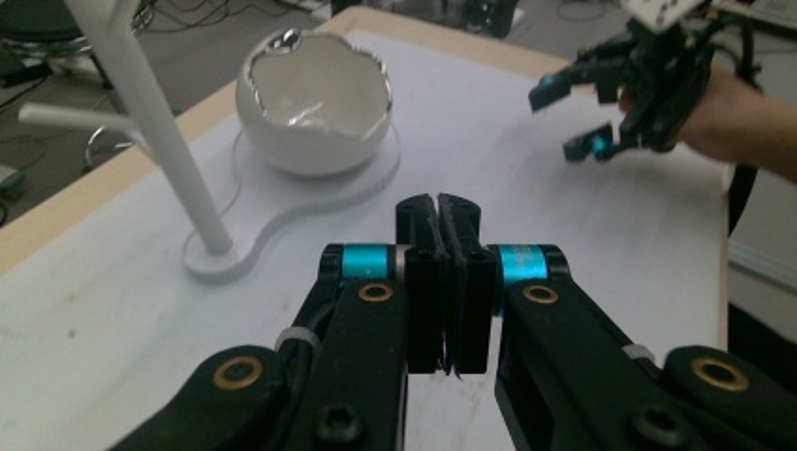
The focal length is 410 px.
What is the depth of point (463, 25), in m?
1.906
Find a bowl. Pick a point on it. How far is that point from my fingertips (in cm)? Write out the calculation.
Where the fingertips would meet: pixel (433, 252), depth: about 11.4 cm
Bowl: pixel (316, 102), depth: about 39.7 cm
Ahead = object depth - fingertip depth = 39.7 - 11.4 = 28.3 cm
Right of the fingertips: about -9.0 cm
Down from the fingertips: about -12.8 cm
Straight-line distance = sqrt(ahead^2 + right^2 + down^2) = sqrt(28.3^2 + (-9.0)^2 + (-12.8)^2) = 32.3 cm
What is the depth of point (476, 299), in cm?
8.5
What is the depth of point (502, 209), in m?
0.380
